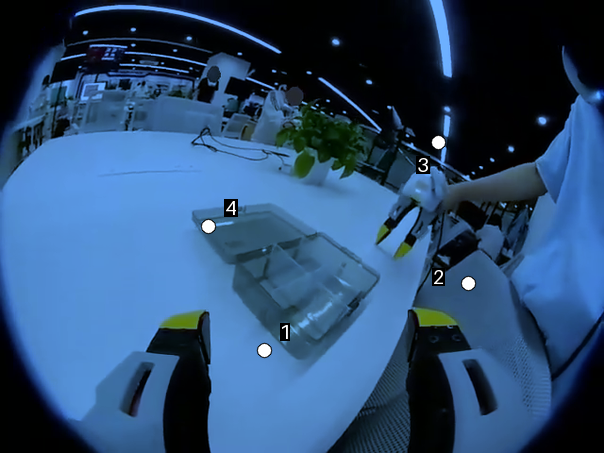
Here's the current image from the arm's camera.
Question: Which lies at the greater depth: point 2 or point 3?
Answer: point 3

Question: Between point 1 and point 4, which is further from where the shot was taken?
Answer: point 4

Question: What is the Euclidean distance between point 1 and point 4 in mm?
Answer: 170

